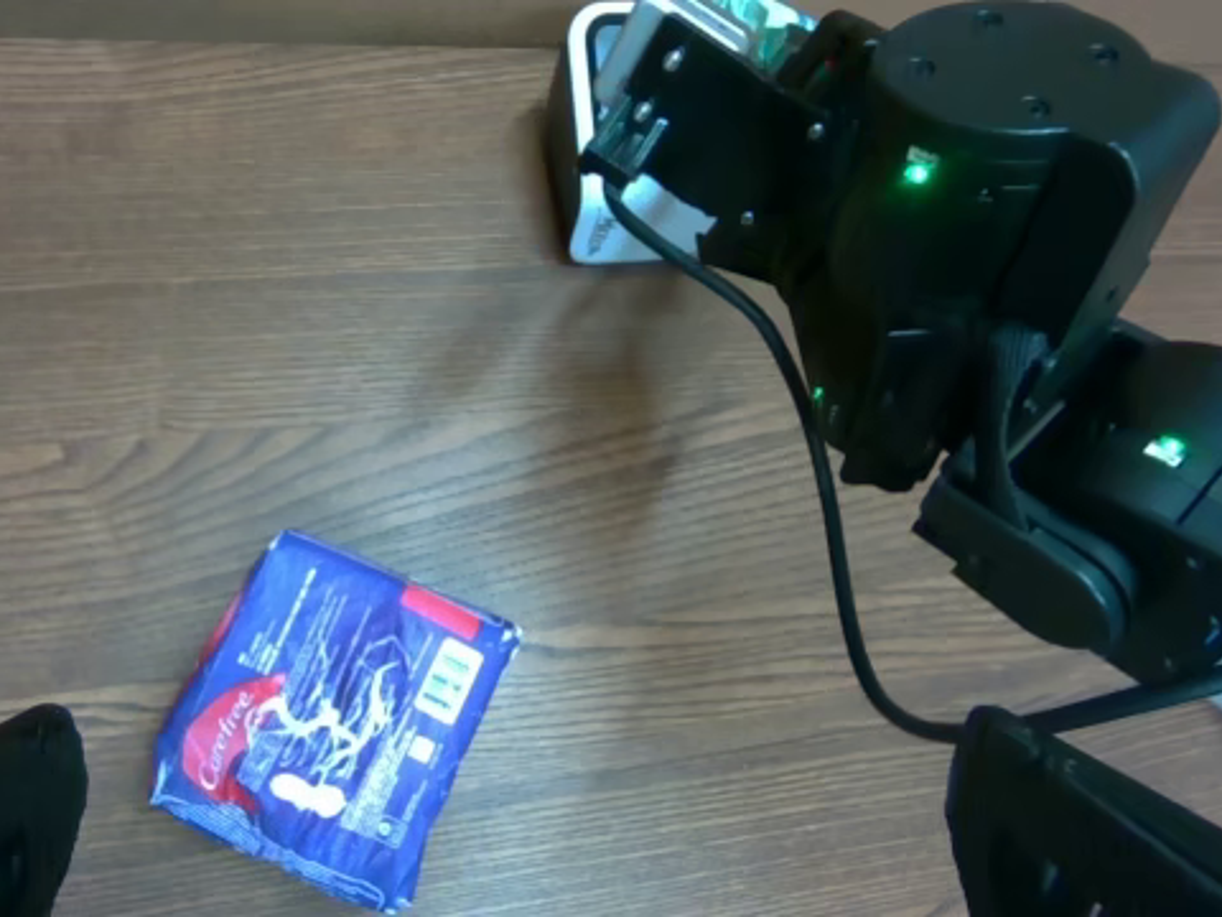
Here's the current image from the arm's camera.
As far as I can tell, the purple packet is 33.9 centimeters from the camera.
The purple packet measures 11.7 centimeters across.
